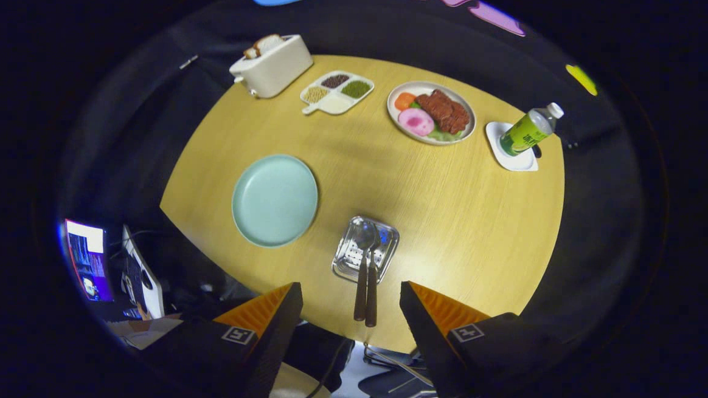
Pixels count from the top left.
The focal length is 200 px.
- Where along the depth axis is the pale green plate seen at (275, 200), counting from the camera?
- From where the picture was taken, the pale green plate seen at (275, 200) is about 384 millimeters away.
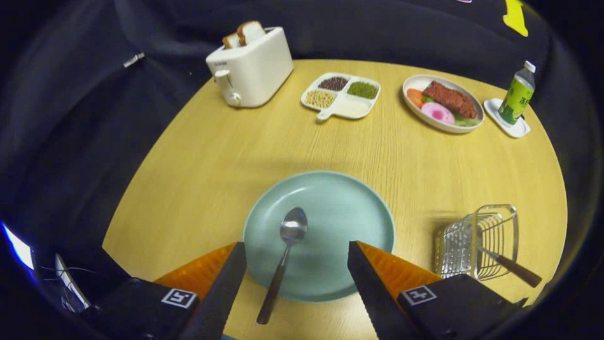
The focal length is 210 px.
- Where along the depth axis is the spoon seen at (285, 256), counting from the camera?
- From where the picture was taken, the spoon seen at (285, 256) is about 247 millimeters away.
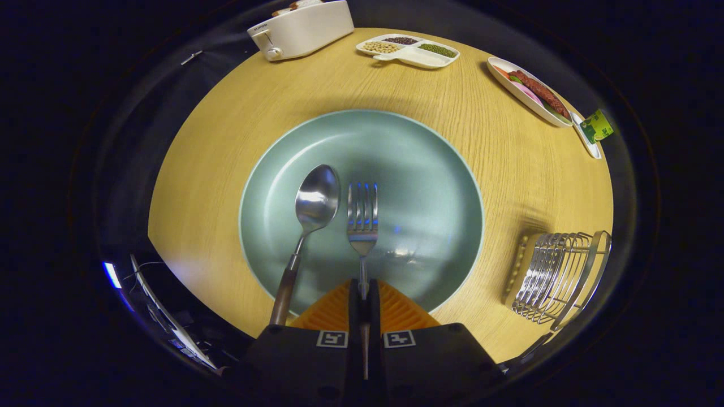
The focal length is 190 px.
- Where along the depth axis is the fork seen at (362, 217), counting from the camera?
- From where the picture was taken, the fork seen at (362, 217) is about 146 millimeters away.
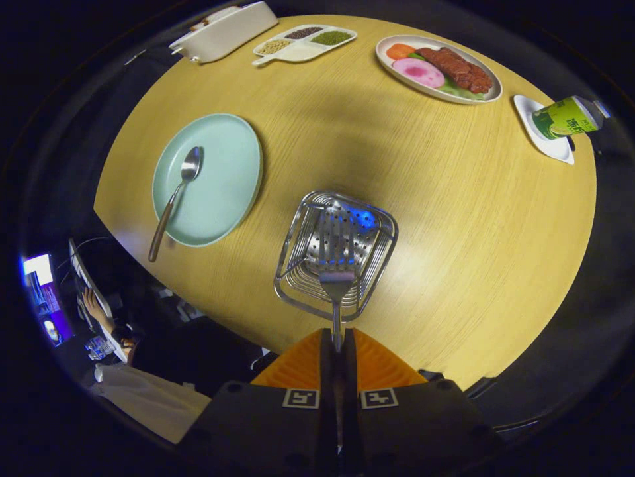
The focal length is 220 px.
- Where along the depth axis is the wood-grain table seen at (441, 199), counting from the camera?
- From where the picture was taken, the wood-grain table seen at (441, 199) is about 213 millimeters away.
